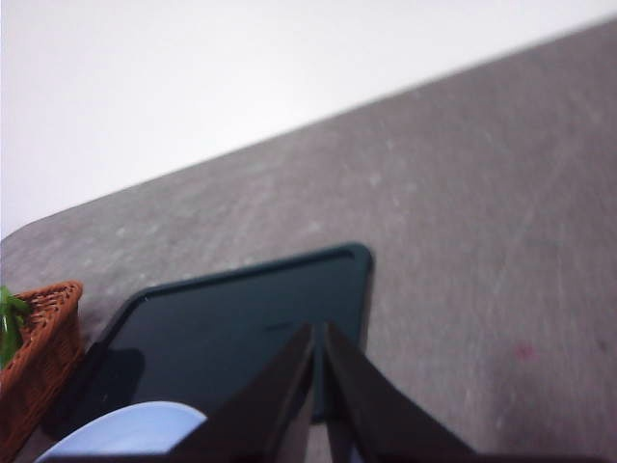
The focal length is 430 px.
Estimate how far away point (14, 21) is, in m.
0.70
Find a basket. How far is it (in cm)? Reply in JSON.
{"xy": [33, 378], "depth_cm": 34.6}
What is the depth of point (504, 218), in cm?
33.7
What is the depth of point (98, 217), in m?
0.78
